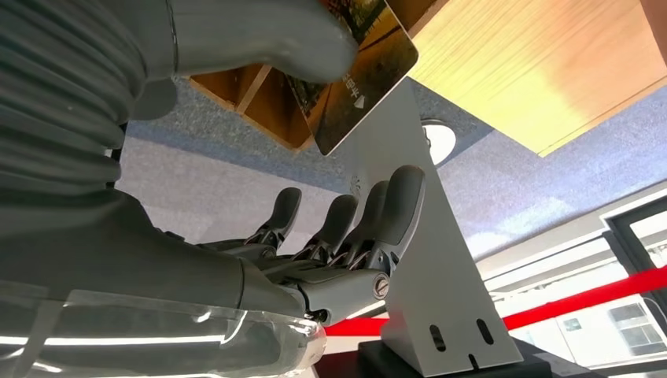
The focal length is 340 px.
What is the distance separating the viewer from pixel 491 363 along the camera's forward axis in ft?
1.522

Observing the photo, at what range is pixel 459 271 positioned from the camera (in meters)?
0.541

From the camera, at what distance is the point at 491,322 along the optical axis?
0.501 meters

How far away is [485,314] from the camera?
19.91 inches
